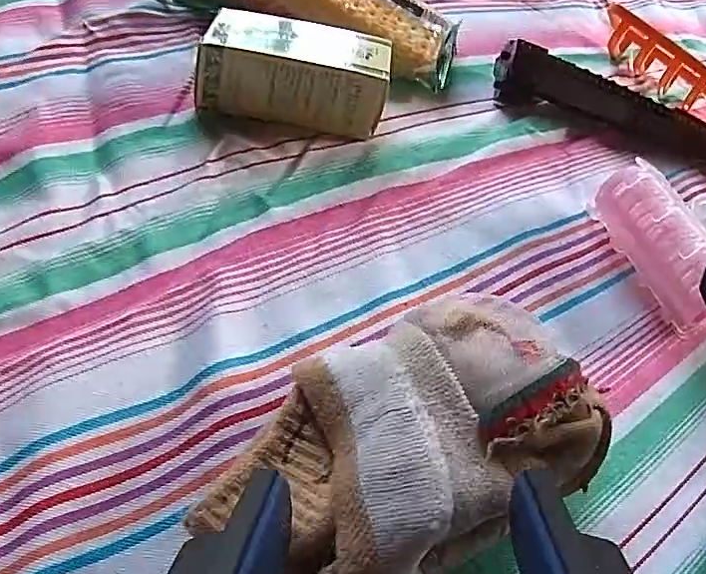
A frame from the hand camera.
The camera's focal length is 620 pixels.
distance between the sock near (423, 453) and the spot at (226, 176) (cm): 13.5
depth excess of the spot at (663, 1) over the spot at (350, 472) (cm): 28.8
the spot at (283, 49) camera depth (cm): 21.4
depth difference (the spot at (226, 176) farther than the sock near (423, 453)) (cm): 9.6
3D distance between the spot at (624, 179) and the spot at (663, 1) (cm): 30.3
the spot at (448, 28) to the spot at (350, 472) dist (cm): 21.9
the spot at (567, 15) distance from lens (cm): 35.0
